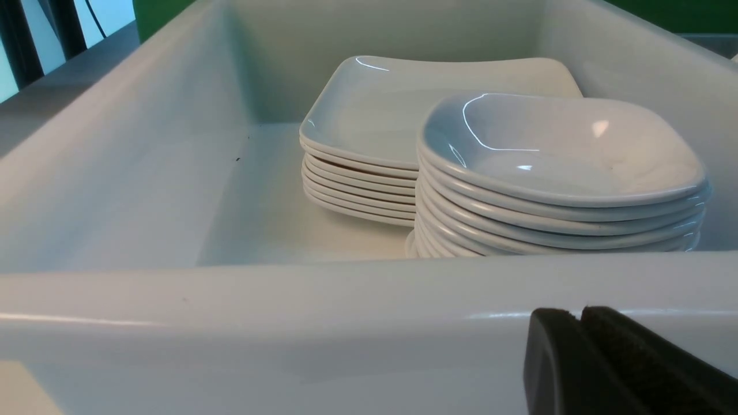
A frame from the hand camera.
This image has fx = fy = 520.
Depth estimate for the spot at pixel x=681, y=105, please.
35.3 cm
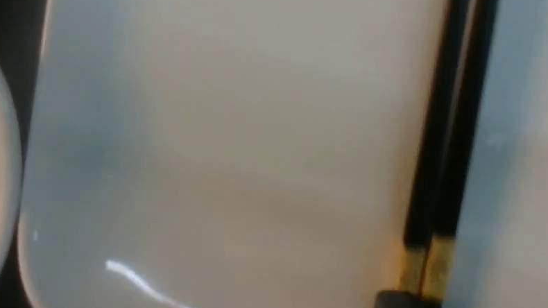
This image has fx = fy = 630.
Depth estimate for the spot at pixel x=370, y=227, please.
19.2 cm
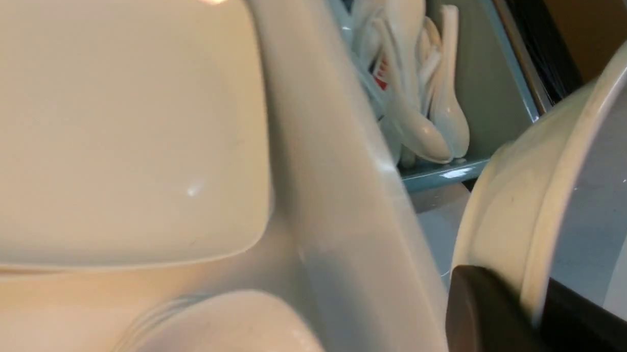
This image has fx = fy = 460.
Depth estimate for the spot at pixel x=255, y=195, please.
34.4 cm
